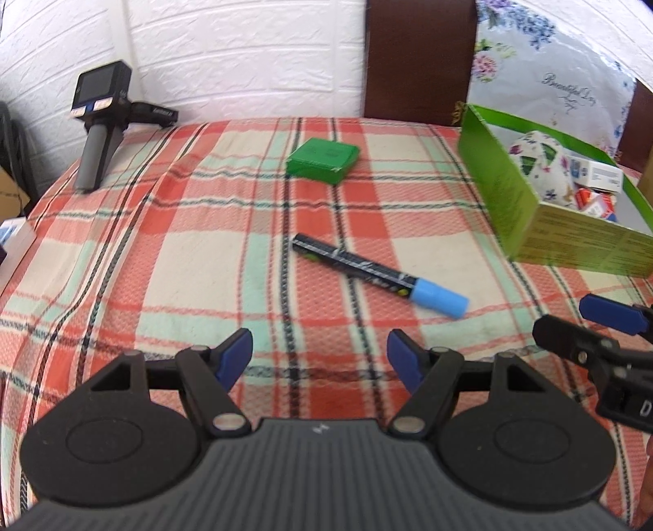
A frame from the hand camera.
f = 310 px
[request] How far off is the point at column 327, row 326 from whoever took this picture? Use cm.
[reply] Approximately 19.6 centimetres.
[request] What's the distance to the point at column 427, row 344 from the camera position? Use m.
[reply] About 0.185 metres.
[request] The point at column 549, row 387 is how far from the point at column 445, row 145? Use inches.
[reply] Roughly 15.2 inches.
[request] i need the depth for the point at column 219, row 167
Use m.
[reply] About 0.315 metres from the camera.
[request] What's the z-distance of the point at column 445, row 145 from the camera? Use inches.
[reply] That's 14.7 inches.
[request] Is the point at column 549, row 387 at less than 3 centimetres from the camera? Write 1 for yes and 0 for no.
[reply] 0
